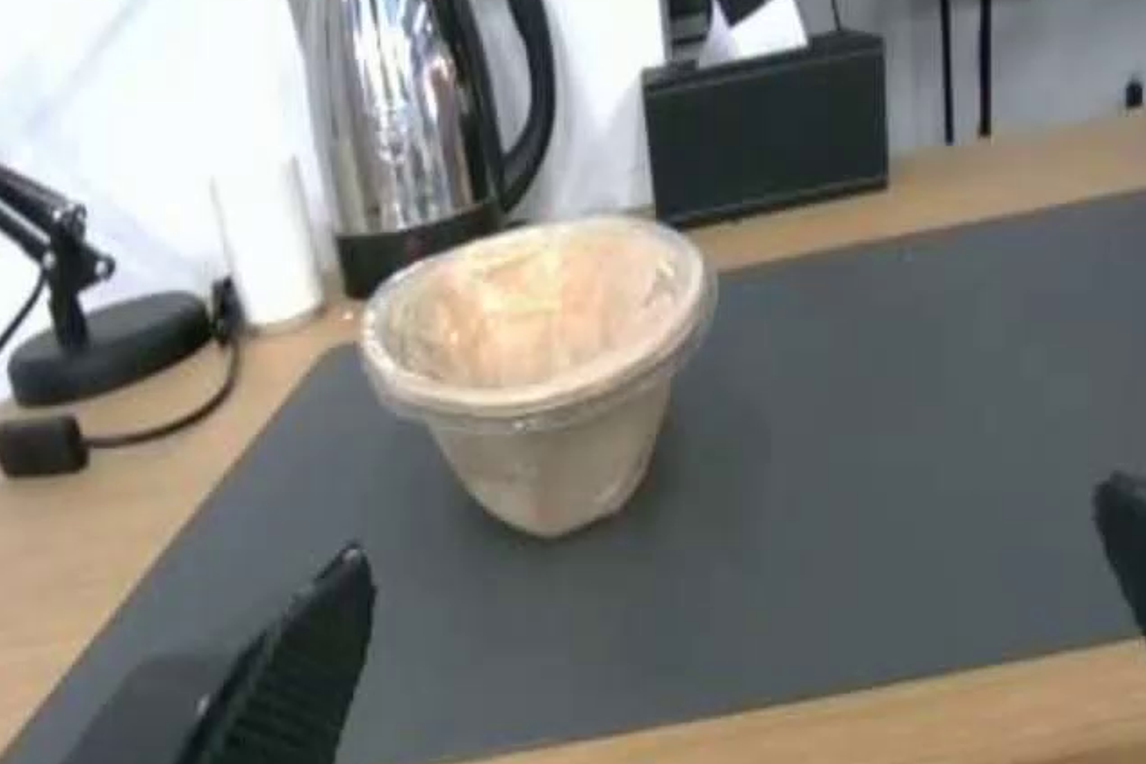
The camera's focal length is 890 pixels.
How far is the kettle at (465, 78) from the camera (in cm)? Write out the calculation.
Real size ≈ 20.2 cm
Edges: (308, 103), (554, 65)
Size in the image = √((554 - 308)² + (103 - 65)²) = 249 px
Distance = focal length · real size / size in the image = 890 · 20.2 / 249 = 72.2 cm
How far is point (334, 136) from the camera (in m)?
0.701
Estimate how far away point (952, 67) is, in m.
2.646
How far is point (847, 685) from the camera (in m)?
0.257
